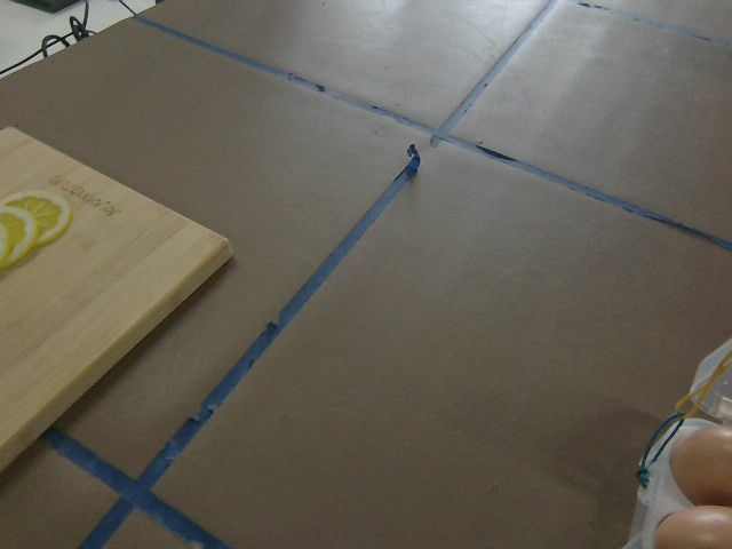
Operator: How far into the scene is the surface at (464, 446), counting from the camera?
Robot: 312 mm.
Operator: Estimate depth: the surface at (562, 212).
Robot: 448 mm.
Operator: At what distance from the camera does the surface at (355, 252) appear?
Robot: 404 mm.
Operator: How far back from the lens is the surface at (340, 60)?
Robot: 585 mm.
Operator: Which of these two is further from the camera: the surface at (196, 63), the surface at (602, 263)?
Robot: The surface at (196, 63).
